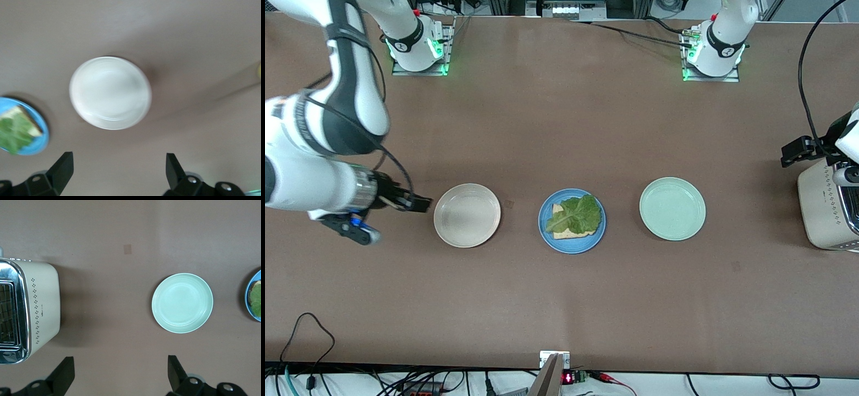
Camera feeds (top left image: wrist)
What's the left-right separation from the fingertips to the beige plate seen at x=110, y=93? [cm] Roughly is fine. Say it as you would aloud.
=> Four centimetres to the left
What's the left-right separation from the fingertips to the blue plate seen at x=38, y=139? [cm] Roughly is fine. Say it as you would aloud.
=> Twenty-seven centimetres to the left
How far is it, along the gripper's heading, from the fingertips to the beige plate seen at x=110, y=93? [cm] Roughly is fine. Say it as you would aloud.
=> Twenty-six centimetres
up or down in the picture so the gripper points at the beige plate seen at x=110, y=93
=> Up
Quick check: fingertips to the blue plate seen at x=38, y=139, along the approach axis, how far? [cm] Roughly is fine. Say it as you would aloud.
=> Thirty-one centimetres
